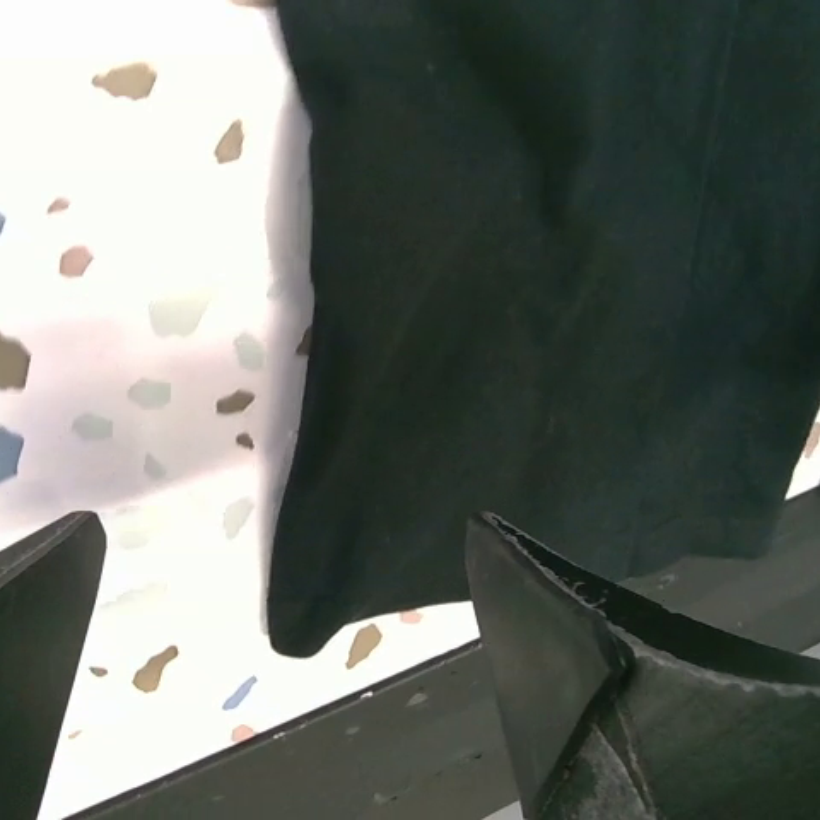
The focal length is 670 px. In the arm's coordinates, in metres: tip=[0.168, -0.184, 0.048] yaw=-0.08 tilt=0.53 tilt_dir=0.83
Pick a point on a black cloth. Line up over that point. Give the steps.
Black cloth: at (583, 234)
Going straight down, the gripper lands at: (235, 443)
Offset right in the picture ≈ 0.102 m
Offset up in the picture ≈ 0.052 m
Picture right, in the arm's axes = (cos(yaw), sin(yaw)) = (cos(-0.08), sin(-0.08)) = (0.997, -0.080)
Picture up, in the arm's axes = (-sin(yaw), cos(yaw)) = (0.080, 0.997)
Move = offset right * picture right + offset up * picture up = 0.102 * (0.997, -0.080) + 0.052 * (0.080, 0.997) = (0.106, 0.044) m
New position = tip + move = (0.168, -0.184) + (0.106, 0.044) = (0.274, -0.140) m
Length of the move = sqrt(0.106^2 + 0.044^2) = 0.115 m
Lined up before the move (within 0.02 m)? 0.115 >= 0.02, so no
